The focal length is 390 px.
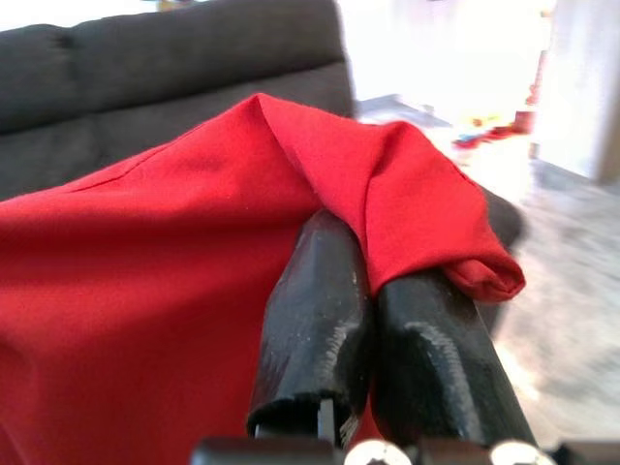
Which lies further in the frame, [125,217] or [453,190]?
[125,217]

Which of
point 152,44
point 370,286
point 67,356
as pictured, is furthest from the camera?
point 152,44

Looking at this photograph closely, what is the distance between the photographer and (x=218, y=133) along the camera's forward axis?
0.098 meters

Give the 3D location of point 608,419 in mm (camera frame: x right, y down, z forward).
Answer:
(642, 413, 839)

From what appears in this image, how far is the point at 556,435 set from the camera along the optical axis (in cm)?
82.6

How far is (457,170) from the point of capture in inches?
2.95

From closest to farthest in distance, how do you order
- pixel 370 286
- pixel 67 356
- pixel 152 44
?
pixel 370 286 → pixel 67 356 → pixel 152 44

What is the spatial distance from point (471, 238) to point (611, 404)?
1094 mm

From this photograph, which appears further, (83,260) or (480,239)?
(83,260)

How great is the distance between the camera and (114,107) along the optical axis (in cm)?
92.8

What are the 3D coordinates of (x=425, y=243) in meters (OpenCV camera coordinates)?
(0.018, 0.003, 0.062)

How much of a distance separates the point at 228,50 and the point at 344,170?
37.65 inches

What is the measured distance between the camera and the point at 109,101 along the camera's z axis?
92.1cm

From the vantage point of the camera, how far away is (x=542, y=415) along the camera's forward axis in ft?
2.825

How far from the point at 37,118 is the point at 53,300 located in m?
1.031

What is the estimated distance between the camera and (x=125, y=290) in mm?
90

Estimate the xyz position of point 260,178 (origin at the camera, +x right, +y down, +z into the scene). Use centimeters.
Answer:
(-1.2, -1.2, 9.5)

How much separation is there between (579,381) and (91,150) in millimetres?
1276

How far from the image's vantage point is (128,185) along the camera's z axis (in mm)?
97

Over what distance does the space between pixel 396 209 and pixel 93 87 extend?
40.90 inches

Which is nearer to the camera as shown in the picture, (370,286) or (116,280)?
(370,286)

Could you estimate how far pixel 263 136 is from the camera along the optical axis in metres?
0.097

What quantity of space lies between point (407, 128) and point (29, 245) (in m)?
0.088
